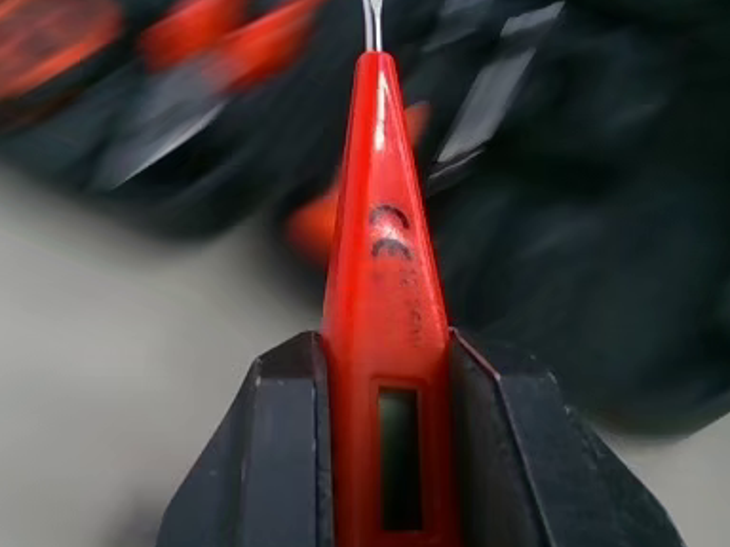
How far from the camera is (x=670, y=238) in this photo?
220 millimetres

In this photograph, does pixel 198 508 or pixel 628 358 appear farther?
pixel 628 358

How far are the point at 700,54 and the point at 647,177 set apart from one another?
0.058 meters

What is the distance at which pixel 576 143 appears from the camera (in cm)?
23.6

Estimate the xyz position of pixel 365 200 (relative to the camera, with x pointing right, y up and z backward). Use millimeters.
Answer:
(0, 9, -99)

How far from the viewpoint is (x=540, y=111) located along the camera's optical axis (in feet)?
0.788

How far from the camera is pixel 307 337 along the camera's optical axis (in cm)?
9.6

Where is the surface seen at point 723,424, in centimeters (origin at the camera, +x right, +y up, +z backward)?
(9.4, -4.0, -20.0)

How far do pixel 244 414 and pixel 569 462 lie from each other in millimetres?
32

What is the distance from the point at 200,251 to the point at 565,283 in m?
0.107

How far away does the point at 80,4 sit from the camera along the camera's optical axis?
0.838 ft

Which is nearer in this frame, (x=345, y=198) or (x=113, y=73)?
(x=345, y=198)

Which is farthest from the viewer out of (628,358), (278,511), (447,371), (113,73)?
(113,73)

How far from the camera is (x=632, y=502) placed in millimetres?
66

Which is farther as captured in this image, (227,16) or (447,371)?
(227,16)

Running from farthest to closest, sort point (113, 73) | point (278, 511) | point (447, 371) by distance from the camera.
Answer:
point (113, 73), point (447, 371), point (278, 511)

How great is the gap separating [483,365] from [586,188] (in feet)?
0.517

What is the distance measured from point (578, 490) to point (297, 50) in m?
0.206

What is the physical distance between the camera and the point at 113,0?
258mm

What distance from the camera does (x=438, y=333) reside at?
91 mm

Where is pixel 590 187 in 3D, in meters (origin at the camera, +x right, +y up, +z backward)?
(0.066, 0.025, -0.227)

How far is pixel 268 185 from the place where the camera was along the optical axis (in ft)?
0.724
